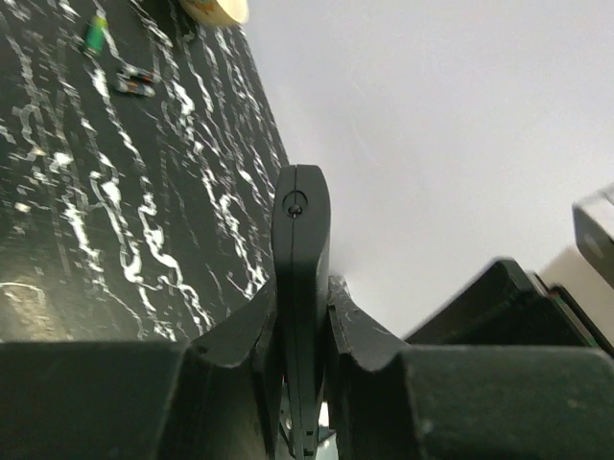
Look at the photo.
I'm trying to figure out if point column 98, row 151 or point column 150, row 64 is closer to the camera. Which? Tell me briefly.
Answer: Closer: point column 98, row 151
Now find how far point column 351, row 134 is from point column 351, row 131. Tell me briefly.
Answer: Looks like 0.006 metres.
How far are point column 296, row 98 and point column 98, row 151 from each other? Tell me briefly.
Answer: Around 0.494 metres, point to point.
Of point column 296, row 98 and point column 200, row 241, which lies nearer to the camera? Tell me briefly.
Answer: Point column 200, row 241 is nearer the lens.
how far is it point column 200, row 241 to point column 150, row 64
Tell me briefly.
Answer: I get 0.214 metres.
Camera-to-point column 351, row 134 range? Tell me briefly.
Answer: About 0.745 metres from the camera.
